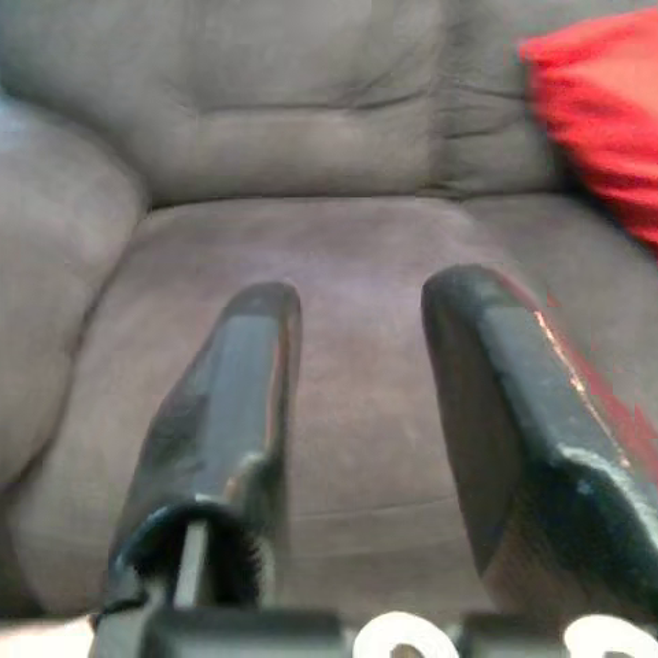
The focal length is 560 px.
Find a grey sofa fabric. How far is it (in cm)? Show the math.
Position in the image: (224, 96)
Edges: (36, 102), (437, 102)
Size in the image = 437 - 36 = 401 px
True size: about 58.0 cm
Distance = focal length * true size / size in the image = 560 * 58.0 / 401 = 81.0 cm
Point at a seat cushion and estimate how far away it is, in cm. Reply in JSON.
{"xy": [380, 540], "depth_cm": 45.5}
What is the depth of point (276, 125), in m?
0.798
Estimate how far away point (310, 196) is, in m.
0.829
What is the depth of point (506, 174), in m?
0.844
